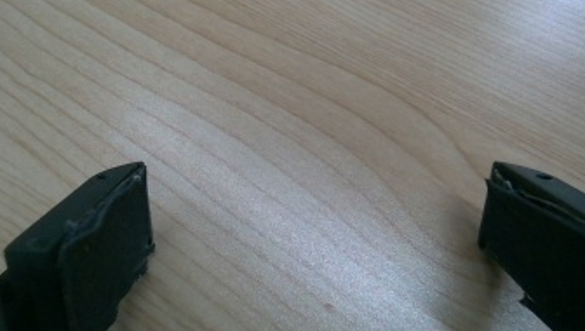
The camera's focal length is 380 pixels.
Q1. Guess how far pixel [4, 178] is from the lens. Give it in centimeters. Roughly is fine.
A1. About 11 centimeters

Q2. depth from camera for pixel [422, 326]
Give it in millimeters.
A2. About 94 millimeters

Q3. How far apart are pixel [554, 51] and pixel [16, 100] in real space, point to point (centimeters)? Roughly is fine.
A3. About 18 centimeters

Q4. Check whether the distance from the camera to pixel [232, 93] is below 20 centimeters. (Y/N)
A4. Y

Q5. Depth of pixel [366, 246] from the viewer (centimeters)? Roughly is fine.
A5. About 10 centimeters

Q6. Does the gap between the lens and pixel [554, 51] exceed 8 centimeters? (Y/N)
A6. Y

